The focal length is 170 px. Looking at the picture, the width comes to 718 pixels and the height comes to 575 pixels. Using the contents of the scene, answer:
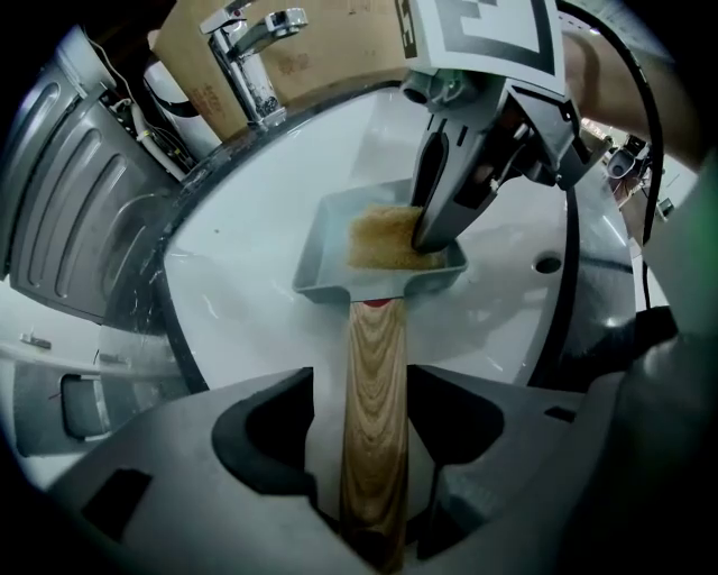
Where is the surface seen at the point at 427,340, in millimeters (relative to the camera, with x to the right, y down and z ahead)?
(59, 47, 138)

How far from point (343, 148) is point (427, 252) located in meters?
0.238

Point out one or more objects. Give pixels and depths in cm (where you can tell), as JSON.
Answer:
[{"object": "ribbed grey rack", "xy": [66, 190]}, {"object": "sponge", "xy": [381, 238], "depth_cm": 13.8}, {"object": "chrome faucet", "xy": [252, 52]}, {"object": "pan", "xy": [323, 255], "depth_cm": 22.6}]

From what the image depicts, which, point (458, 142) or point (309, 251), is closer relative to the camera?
point (458, 142)

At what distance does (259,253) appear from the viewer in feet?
0.712

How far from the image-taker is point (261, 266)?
20.5 centimetres

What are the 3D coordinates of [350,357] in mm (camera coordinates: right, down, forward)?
(-5, 39, 89)

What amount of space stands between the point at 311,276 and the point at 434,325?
0.140 metres

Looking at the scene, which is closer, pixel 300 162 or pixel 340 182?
pixel 300 162

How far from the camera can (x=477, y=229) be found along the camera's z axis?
0.618ft

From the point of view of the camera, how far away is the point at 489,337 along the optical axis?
126mm

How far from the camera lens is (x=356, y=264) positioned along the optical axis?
0.462ft

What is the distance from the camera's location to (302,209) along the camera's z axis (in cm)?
25.2

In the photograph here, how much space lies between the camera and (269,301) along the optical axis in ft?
0.568

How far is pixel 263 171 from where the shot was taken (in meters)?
0.176

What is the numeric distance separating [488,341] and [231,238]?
1.036ft

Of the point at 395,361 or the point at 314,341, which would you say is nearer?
the point at 395,361
